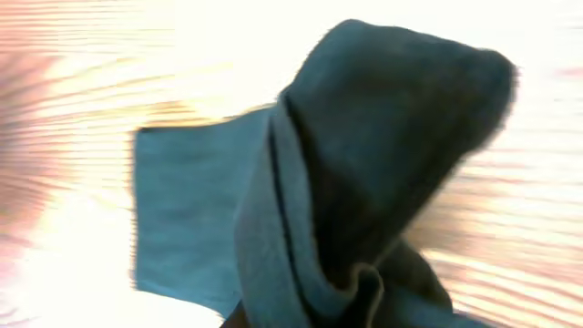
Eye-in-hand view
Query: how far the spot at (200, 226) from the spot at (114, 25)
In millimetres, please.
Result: About 180 mm.
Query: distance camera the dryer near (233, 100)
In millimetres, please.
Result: No dryer in view.
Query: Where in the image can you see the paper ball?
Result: Not in the image.
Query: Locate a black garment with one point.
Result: (365, 156)
